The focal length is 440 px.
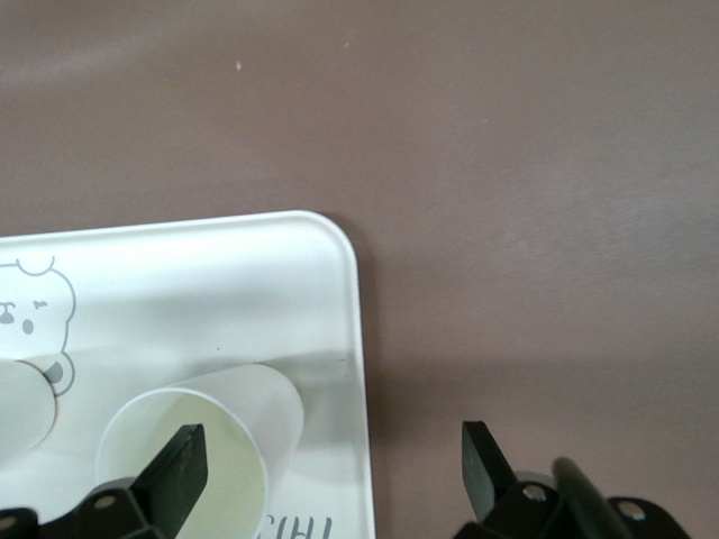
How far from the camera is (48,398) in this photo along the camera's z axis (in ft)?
0.895

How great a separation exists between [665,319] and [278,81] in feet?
0.807

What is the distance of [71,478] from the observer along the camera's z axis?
0.910 feet

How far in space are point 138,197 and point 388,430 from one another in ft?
0.673

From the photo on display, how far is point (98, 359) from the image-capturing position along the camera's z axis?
27.1cm

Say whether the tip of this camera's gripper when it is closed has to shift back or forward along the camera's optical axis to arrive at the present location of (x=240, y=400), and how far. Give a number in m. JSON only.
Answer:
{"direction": "forward", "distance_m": 0.023}

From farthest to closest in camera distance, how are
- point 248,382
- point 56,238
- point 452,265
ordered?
point 56,238 → point 452,265 → point 248,382

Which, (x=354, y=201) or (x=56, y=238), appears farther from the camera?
(x=56, y=238)

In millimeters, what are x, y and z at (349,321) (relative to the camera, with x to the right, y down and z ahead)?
(-7, 28, 242)

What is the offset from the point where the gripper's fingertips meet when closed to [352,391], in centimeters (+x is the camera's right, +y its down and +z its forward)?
(0.5, 0.8, 8.0)

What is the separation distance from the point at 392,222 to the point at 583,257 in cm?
10.2

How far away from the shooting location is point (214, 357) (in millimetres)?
258

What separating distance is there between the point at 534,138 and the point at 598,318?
100 millimetres

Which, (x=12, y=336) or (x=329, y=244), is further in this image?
(x=12, y=336)

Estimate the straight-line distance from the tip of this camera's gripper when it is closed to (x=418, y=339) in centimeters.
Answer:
9.0

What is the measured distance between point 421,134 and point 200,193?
0.134 meters

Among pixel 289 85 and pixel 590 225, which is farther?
pixel 289 85

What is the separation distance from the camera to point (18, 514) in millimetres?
99

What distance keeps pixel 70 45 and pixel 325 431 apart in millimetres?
286

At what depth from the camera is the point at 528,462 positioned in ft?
0.764

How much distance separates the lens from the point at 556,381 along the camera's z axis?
0.753ft

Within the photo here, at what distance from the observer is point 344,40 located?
0.243 meters

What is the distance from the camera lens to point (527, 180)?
22.9cm

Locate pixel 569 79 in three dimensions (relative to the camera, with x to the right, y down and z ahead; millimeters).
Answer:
(108, -100, 225)

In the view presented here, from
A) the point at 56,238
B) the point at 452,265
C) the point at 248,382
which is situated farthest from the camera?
the point at 56,238

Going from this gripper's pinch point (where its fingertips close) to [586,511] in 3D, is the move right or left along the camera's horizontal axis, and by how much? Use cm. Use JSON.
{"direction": "right", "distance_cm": 6.2}

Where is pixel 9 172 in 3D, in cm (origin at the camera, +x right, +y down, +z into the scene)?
(-23.0, -6.4, 28.0)
